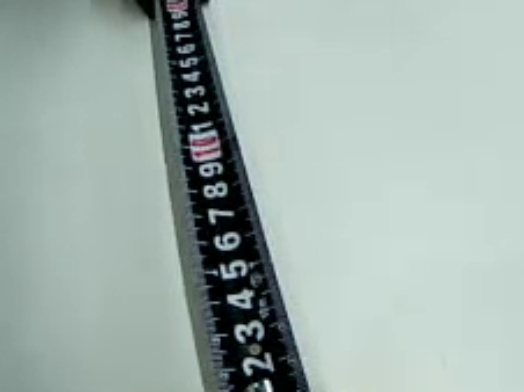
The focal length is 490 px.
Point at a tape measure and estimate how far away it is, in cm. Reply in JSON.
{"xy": [258, 383], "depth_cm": 12.3}
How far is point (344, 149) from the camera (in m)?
0.18
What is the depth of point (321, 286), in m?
0.15
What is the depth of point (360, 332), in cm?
13.9
